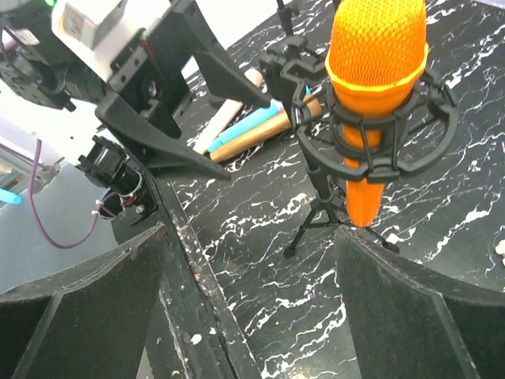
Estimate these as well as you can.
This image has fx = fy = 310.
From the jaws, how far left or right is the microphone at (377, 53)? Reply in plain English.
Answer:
5.7 cm right.
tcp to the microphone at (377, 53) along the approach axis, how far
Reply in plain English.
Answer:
About 5.3 cm, forward only.
